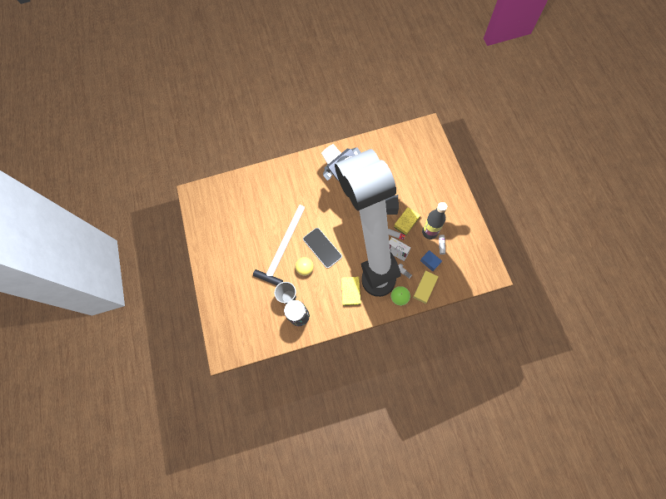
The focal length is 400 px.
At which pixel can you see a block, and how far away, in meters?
[430, 260], 1.444 meters

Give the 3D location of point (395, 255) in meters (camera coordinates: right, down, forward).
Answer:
(0.231, 0.023, 1.482)

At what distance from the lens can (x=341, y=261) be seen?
4.919 ft

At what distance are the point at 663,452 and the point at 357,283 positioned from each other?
170.5cm

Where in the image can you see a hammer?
[280,251]

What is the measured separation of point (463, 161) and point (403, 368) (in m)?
1.250

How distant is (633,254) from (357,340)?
60.99 inches

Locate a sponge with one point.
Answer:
(350, 291)

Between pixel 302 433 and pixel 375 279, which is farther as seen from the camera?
pixel 302 433

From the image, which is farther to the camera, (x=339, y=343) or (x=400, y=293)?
(x=339, y=343)

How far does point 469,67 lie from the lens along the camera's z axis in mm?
2606

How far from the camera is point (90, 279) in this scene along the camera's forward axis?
1.974 metres

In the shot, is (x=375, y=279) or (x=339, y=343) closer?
(x=375, y=279)

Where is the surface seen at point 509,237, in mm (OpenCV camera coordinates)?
(973, -67, 2230)

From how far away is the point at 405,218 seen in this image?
150.4 cm

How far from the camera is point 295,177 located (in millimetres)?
1622

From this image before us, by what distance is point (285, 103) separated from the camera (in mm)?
2598

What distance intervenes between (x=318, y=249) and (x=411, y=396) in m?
0.981

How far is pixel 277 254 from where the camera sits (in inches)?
58.90

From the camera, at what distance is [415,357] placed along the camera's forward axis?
2057mm
